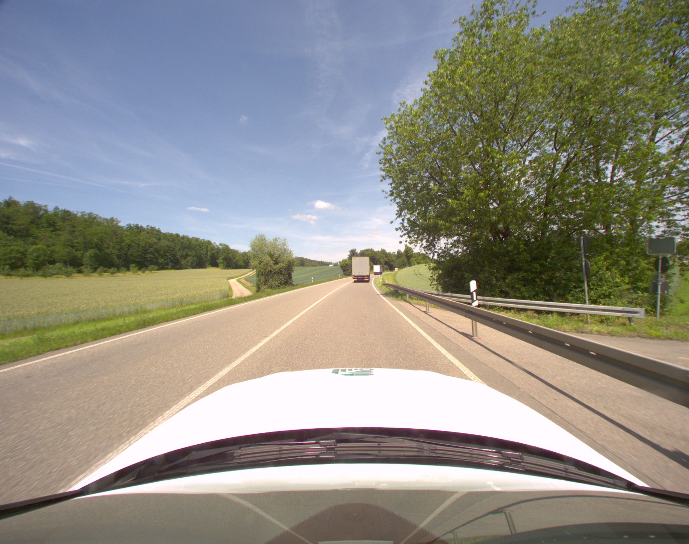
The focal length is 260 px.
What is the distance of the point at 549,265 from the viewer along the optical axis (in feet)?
35.4

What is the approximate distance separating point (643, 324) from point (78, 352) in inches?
598

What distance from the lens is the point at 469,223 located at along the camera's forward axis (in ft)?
37.4

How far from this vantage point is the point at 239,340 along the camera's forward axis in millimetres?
5982

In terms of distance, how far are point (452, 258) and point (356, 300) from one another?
7.62 metres

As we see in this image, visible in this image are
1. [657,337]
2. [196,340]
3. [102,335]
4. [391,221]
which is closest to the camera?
[196,340]

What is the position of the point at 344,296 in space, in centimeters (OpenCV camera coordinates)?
(-30, 166, 1670)

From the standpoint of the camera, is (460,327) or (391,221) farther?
(391,221)

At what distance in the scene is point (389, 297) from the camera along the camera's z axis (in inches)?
629

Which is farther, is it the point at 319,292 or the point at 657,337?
the point at 319,292

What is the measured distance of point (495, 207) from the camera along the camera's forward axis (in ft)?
36.2

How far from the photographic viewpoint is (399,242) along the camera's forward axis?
15.4 m

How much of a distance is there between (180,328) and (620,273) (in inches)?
633

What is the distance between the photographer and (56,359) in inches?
190

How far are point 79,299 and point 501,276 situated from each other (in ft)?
143

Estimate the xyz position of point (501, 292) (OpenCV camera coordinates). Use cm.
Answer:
(708, 98, 1195)

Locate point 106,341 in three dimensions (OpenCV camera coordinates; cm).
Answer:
(-571, 166, 606)

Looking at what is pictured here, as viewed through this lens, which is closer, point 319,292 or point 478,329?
point 478,329

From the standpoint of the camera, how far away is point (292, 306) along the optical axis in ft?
38.9

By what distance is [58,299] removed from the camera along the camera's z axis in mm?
31397

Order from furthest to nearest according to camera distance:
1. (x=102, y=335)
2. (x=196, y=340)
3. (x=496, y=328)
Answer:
(x=102, y=335), (x=196, y=340), (x=496, y=328)

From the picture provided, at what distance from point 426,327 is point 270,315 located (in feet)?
18.2

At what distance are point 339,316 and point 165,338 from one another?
4.90 metres
